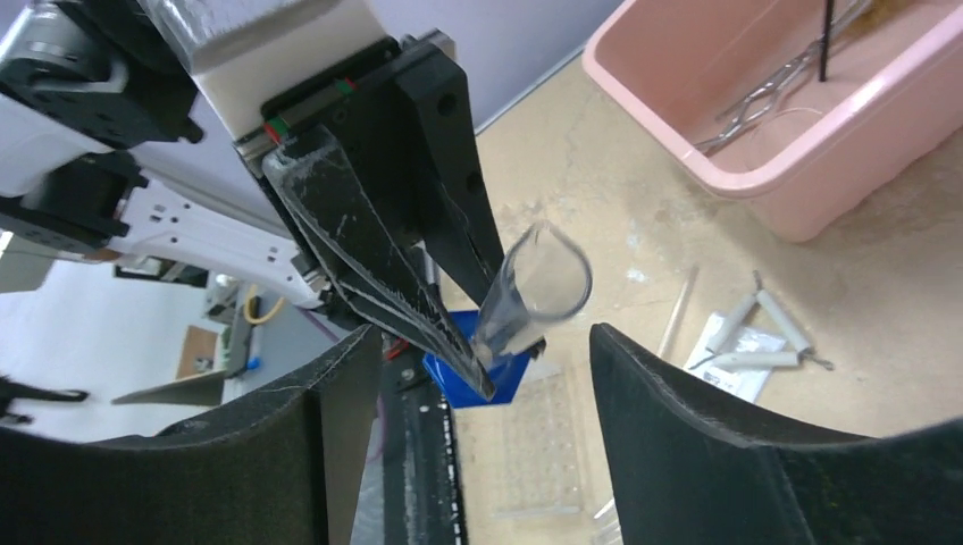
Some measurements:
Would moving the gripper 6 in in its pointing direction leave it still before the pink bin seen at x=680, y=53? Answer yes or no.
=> yes
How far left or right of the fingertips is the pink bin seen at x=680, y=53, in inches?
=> 6.6 in to the right
